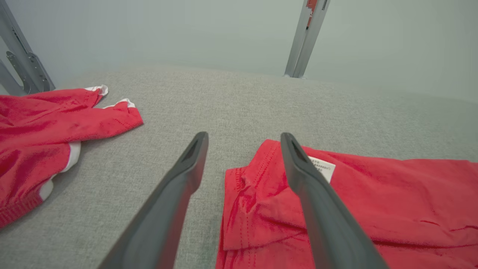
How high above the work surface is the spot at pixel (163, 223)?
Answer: 100 mm
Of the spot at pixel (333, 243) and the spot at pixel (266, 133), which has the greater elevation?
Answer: the spot at pixel (333, 243)
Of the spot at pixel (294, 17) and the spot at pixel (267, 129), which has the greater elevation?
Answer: the spot at pixel (294, 17)
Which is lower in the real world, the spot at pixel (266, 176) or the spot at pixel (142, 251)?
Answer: the spot at pixel (266, 176)
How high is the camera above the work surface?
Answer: 166 mm
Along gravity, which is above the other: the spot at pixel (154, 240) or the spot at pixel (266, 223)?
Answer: the spot at pixel (154, 240)
